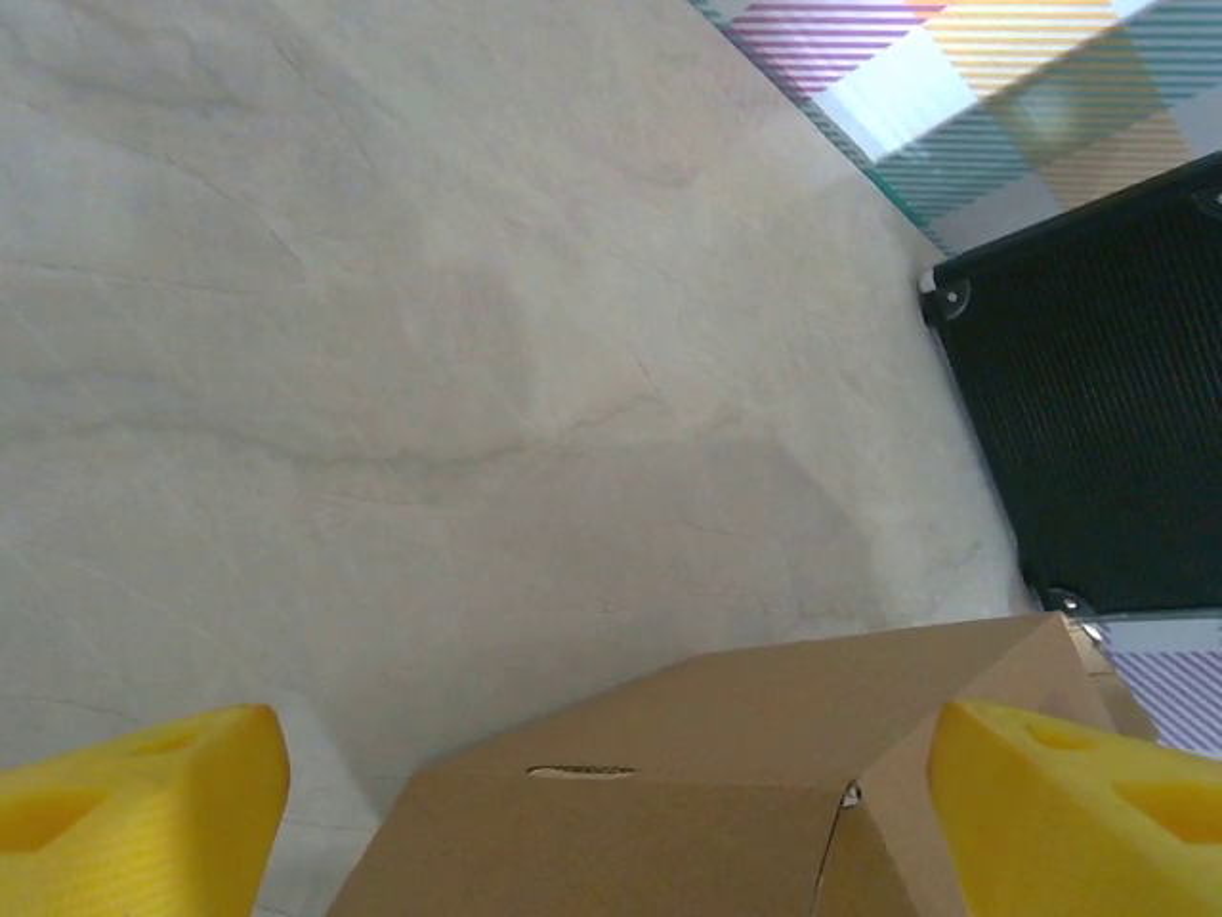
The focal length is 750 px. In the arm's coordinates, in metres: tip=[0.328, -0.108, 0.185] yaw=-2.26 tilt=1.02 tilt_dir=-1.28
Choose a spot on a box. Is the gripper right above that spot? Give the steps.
Box: at (745, 782)
Where the gripper would land: (214, 730)
Offset right in the picture ≈ 0.059 m
Offset up in the picture ≈ -0.009 m
Picture right, in the arm's axes = (cos(yaw), sin(yaw)) = (cos(-2.26), sin(-2.26)) = (-0.636, -0.772)
Picture up, in the arm's axes = (-sin(yaw), cos(yaw)) = (0.772, -0.636)
Move = offset right × picture right + offset up × picture up = 0.059 × (-0.636, -0.772) + (-0.009) × (0.772, -0.636) = (-0.044, -0.040) m
Target = tip + move = (0.328, -0.108) + (-0.044, -0.040) = (0.284, -0.148) m
Length of the move = √((-0.044)² + (-0.040)²) = 0.059 m
Lined up (within 0.02 m)? 0.059 ≥ 0.02, so no
